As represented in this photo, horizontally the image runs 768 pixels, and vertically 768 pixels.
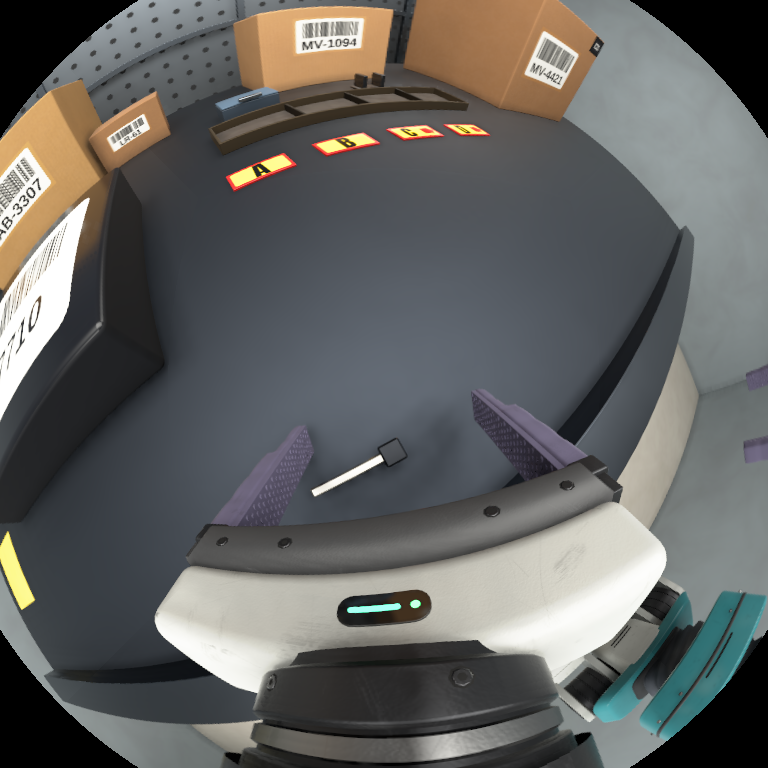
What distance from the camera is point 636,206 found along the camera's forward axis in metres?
0.476

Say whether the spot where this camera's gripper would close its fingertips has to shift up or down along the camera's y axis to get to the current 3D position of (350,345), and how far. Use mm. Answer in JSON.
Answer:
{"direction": "up", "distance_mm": 64}

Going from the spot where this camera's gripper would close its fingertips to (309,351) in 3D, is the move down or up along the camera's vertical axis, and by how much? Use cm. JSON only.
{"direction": "up", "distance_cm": 5.8}

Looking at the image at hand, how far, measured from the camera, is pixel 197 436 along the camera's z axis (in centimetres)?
20.3

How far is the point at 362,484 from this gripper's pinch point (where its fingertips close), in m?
0.056

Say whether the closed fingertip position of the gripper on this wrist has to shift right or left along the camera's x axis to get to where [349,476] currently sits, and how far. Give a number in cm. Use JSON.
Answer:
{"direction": "left", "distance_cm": 3.1}

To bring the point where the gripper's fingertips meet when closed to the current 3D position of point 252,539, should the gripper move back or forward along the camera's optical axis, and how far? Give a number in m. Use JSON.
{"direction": "back", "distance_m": 0.137}

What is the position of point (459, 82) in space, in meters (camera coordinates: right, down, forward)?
(0.263, -1.050, 0.509)

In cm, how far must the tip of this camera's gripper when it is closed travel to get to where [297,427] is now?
7.1

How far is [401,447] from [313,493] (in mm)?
78

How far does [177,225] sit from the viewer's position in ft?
0.851

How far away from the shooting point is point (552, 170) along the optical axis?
0.404 metres

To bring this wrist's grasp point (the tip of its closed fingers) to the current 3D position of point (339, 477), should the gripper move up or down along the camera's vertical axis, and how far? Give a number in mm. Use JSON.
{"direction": "down", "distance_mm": 42}

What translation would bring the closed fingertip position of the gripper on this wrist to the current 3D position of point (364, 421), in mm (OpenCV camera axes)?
(-21, 1, 18)

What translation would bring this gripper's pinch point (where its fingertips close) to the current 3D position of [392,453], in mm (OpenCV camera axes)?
(2, 22, -4)

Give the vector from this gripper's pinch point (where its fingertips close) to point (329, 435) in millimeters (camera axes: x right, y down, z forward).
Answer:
(-49, 12, 12)

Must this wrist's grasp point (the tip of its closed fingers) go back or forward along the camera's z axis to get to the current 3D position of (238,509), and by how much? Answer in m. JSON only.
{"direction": "back", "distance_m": 0.104}

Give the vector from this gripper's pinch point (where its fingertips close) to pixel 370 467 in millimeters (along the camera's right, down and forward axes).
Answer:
(-15, 34, -2)
